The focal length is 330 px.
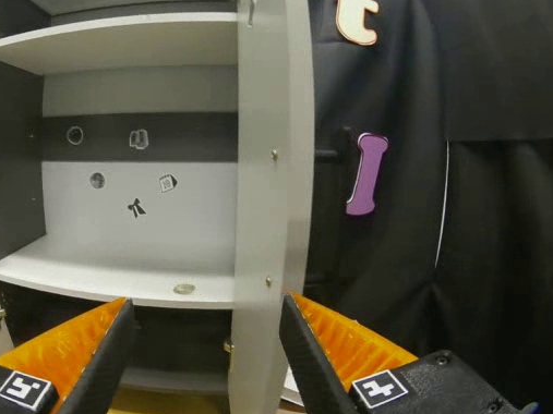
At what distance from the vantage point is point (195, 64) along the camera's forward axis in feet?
2.019

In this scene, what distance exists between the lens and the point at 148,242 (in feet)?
2.303

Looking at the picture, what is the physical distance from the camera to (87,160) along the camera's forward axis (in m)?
0.638

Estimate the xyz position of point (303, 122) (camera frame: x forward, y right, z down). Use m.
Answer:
(0.181, 0.017, -0.053)

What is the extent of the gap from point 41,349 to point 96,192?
2.173ft

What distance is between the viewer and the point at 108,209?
67.2cm

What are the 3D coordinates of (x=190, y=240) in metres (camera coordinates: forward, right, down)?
(0.720, -0.190, 0.085)

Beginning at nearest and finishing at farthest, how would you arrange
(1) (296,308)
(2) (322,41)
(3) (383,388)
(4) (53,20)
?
(3) (383,388) → (1) (296,308) → (4) (53,20) → (2) (322,41)

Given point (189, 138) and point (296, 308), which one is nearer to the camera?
point (296, 308)

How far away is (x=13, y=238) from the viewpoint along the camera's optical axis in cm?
50.8

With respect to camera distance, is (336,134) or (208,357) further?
(336,134)

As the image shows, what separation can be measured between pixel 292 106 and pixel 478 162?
1067mm

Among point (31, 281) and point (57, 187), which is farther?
point (57, 187)

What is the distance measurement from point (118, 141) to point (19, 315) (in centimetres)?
49.9

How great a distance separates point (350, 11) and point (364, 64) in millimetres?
229

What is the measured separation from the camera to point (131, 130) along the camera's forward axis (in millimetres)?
642

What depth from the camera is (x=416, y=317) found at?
47.66 inches

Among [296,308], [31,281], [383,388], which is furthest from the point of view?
[31,281]

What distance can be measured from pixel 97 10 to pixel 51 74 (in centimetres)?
21.3

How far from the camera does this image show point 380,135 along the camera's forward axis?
1.037m

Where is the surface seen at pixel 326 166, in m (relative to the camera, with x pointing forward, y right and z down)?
(1.009, 0.159, -0.139)

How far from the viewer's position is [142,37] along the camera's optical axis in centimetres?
42.3

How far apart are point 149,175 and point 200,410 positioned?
0.580 m
